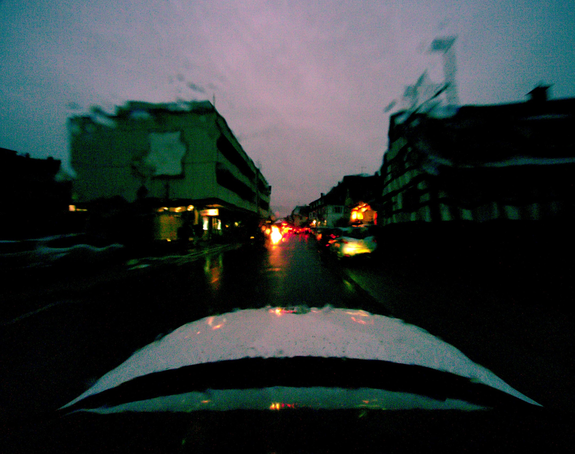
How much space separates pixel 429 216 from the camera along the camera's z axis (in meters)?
10.8

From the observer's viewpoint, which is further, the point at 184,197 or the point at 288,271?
the point at 184,197

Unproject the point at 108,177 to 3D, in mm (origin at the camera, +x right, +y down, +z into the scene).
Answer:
(-15736, -4053, 18463)

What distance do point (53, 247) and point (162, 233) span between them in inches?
365

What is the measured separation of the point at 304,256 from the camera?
10.9m

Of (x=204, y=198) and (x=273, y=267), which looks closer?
(x=273, y=267)

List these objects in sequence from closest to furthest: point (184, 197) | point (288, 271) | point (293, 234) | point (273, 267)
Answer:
1. point (288, 271)
2. point (273, 267)
3. point (184, 197)
4. point (293, 234)

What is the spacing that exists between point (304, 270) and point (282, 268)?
1.00 meters

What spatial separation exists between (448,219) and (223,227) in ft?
67.1

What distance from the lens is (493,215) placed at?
9.87 meters

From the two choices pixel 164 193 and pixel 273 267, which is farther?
pixel 164 193

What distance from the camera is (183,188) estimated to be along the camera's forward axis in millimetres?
17665

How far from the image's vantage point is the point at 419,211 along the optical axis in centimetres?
1164

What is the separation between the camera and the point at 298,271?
294 inches

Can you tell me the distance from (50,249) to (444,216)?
16.1 metres

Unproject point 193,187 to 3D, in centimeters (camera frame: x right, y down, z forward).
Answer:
(-820, -316, 1805)

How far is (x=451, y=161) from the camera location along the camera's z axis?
6.34 metres

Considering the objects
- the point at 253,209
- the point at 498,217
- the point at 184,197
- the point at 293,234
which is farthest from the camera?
the point at 293,234

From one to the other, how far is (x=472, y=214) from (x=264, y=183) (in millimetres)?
34361

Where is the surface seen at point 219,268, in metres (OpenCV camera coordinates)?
(-2.69, 1.57, 8.04)

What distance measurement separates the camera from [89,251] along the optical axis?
30.1ft

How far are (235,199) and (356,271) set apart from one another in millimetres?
18046

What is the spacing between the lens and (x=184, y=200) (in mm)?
18161
